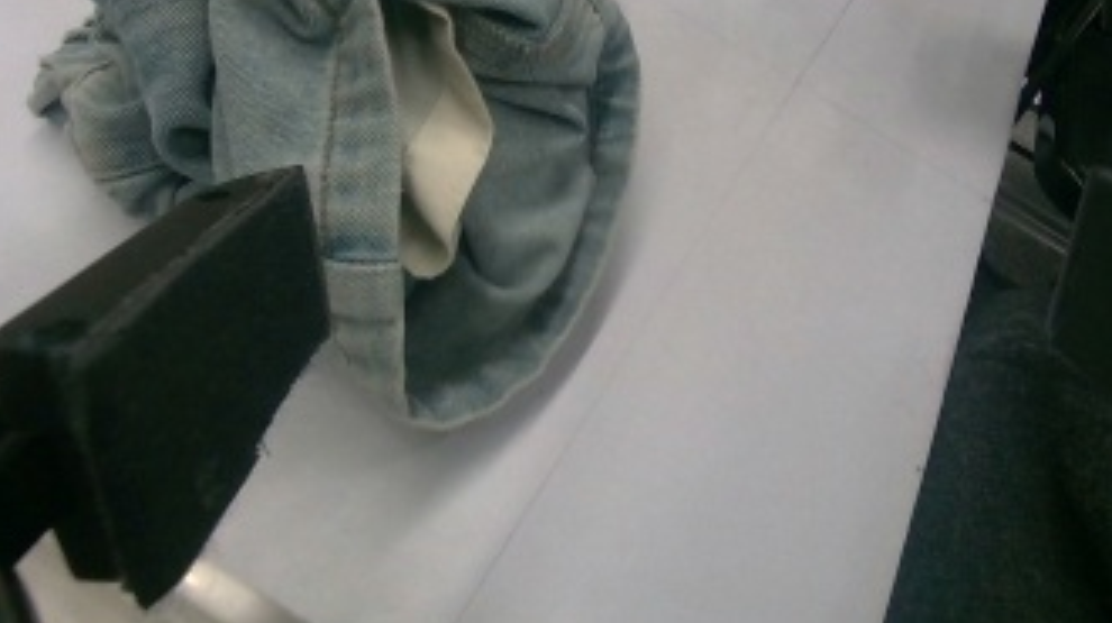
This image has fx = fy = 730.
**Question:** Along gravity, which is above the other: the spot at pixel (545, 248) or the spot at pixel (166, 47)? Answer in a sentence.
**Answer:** It's the spot at pixel (166, 47).

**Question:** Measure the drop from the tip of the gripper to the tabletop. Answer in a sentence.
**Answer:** I'd estimate 0.131 m.

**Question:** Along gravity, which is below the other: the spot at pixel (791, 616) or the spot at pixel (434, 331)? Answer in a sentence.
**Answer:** The spot at pixel (791, 616) is lower.

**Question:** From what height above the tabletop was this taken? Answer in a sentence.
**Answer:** It's 0.213 m up.

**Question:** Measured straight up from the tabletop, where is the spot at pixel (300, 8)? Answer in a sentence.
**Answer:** Its height is 0.089 m.

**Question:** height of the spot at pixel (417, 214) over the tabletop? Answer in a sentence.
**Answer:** Its height is 0.062 m.

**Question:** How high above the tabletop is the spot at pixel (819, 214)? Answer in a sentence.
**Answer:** Its height is 0.000 m.

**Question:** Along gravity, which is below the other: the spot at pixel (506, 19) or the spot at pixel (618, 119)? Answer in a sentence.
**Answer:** The spot at pixel (618, 119) is lower.

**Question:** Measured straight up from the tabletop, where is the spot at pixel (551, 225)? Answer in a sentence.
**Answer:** It's 0.042 m up.

